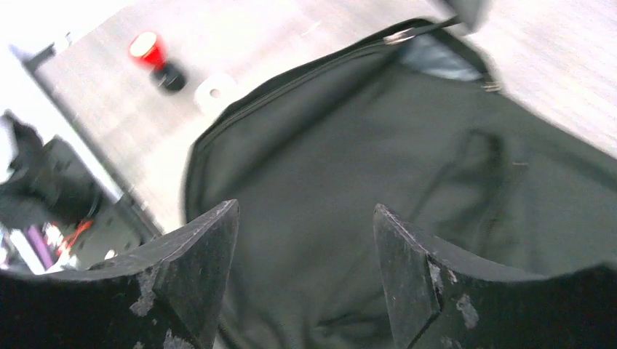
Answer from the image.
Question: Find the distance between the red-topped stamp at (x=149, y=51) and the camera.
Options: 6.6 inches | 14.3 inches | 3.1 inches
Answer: 14.3 inches

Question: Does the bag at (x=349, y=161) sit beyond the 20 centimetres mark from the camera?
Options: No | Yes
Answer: Yes

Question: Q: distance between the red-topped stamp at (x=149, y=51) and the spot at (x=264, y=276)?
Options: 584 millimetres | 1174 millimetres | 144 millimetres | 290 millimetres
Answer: 290 millimetres

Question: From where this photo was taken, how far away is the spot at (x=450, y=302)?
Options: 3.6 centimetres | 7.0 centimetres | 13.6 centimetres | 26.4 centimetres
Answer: 7.0 centimetres

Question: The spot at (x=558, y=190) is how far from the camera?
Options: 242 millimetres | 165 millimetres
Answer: 242 millimetres

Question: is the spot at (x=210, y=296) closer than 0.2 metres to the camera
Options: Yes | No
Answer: Yes

